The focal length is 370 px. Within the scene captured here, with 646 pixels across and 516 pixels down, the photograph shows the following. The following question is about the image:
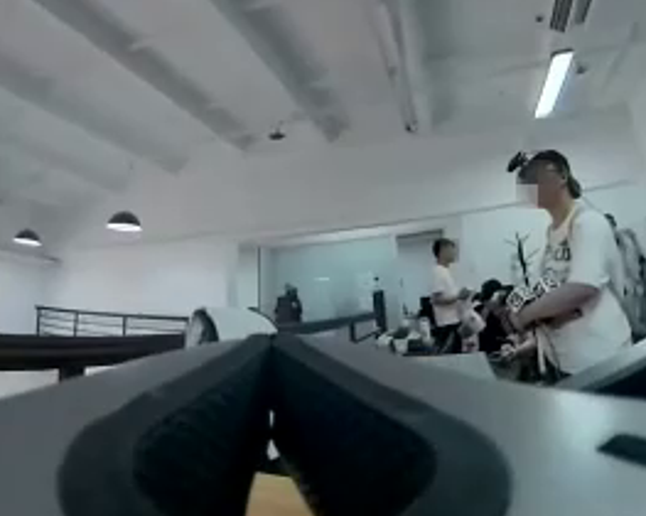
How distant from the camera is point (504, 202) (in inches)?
186.31

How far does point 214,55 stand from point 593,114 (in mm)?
5053

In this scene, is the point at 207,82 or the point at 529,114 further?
the point at 529,114

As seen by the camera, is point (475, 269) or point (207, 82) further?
point (475, 269)

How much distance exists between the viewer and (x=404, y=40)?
2946mm

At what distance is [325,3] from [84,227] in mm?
6079

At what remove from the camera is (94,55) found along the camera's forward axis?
123.34 inches

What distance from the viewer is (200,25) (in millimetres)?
2973

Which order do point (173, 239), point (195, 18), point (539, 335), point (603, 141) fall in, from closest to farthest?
point (539, 335), point (195, 18), point (603, 141), point (173, 239)

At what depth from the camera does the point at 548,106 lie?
3380mm

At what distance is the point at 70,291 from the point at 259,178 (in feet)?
13.587

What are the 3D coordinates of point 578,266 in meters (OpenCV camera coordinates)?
(0.918, 0.074, 1.272)

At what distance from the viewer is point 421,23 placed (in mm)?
2934

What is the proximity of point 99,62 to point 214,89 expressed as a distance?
57.96 inches

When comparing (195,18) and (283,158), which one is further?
(283,158)

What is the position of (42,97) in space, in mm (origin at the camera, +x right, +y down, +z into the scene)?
(-3549, -1866, 3543)

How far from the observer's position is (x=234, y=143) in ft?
16.799

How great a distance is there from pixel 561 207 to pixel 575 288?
36.2 cm

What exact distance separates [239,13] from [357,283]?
4.183 m

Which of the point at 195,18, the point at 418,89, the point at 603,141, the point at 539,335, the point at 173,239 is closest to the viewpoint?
the point at 539,335

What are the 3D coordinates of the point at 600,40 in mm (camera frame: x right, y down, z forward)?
(2856, -1902, 2879)

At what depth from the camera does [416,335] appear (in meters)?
3.169

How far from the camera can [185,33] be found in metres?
3.061
